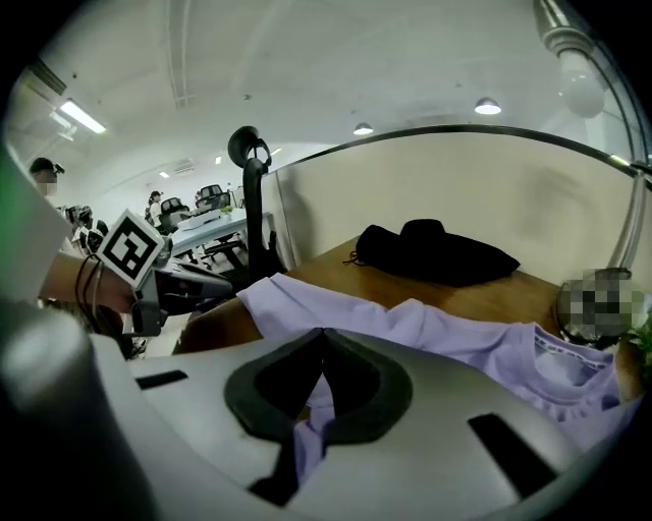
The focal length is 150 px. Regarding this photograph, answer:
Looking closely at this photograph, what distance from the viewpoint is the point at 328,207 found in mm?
573

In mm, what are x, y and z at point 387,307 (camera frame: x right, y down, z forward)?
(87, 74, 199)

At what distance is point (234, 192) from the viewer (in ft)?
6.78

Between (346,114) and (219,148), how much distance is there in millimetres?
3695

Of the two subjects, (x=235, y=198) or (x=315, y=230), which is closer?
(x=315, y=230)

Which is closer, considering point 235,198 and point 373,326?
point 373,326

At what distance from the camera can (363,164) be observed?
1.289 feet

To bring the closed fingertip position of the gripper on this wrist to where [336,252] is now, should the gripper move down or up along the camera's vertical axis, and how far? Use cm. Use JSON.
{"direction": "up", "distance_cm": 5.7}

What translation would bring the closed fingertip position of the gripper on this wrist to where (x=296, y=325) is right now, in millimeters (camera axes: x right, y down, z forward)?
(-28, 35, 73)

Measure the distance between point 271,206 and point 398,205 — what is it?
0.90 meters

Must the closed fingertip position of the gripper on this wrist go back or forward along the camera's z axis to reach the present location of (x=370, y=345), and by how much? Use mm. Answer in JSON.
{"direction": "back", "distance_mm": 30}

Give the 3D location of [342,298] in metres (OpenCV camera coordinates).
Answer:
(0.025, 0.064, 0.215)

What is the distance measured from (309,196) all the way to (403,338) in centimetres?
63.4

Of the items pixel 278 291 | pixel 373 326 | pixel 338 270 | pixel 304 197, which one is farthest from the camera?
pixel 304 197

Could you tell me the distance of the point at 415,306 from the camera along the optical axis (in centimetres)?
15.1

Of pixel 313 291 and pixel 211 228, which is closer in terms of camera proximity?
pixel 313 291

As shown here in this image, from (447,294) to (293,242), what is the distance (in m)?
0.85

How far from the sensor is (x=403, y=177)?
32.3cm

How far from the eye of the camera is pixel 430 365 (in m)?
0.05

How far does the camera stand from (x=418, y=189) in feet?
1.01

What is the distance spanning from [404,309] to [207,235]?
1.11 meters

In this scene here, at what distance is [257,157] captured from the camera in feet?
1.87

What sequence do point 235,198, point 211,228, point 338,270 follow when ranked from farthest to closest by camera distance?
point 235,198
point 211,228
point 338,270

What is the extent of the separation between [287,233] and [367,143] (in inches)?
28.52

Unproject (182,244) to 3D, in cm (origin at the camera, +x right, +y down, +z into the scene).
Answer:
(-89.8, -6.2, 76.4)

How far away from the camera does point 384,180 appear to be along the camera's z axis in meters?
0.37

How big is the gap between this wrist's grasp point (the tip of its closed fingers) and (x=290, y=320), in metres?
0.10
